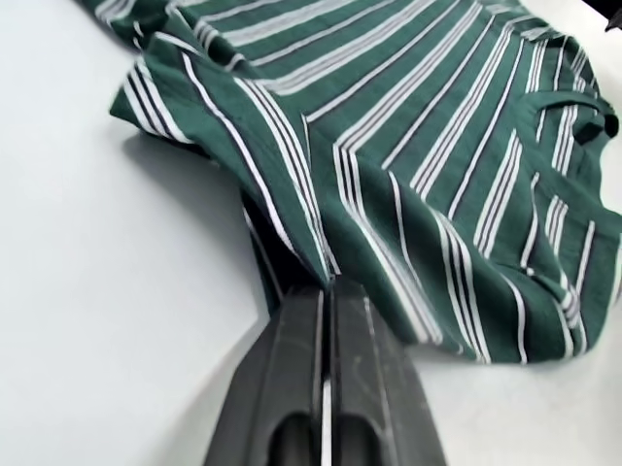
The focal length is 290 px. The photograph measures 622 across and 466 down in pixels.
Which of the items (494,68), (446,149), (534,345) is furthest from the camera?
(494,68)

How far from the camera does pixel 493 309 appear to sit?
0.123 metres

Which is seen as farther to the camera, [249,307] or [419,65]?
[419,65]

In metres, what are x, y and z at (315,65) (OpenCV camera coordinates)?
(-0.001, -0.105, 0.164)

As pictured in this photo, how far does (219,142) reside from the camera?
3.93 inches

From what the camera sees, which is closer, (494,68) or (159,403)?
(159,403)

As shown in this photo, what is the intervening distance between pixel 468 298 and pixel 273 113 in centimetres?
11.4

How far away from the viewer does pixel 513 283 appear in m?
0.128

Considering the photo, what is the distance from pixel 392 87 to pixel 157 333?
0.182 m

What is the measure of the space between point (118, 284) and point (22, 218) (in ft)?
0.126

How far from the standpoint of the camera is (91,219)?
0.104 m

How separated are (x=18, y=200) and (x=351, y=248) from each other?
0.114m

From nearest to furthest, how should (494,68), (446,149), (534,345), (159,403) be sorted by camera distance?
(159,403)
(534,345)
(446,149)
(494,68)

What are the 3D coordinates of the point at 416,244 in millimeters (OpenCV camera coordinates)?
(42, -4, 123)

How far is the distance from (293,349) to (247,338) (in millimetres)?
46

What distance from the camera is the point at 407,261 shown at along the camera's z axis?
12.3 centimetres

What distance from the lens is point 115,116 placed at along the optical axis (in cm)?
11.3

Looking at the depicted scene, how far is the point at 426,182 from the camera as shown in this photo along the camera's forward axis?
5.99 inches

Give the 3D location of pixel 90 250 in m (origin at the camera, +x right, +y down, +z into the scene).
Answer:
(-0.076, -0.001, 0.099)

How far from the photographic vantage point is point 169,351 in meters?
0.093

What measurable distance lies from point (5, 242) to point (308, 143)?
112 millimetres

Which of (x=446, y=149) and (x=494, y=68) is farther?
(x=494, y=68)

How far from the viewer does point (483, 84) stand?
226 millimetres
